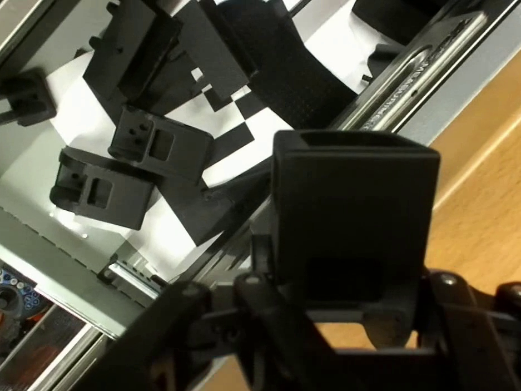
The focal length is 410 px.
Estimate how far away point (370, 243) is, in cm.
12.2
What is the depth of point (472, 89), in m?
0.211
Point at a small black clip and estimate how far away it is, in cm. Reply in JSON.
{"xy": [23, 89], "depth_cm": 33.5}
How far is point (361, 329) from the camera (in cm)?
18.3
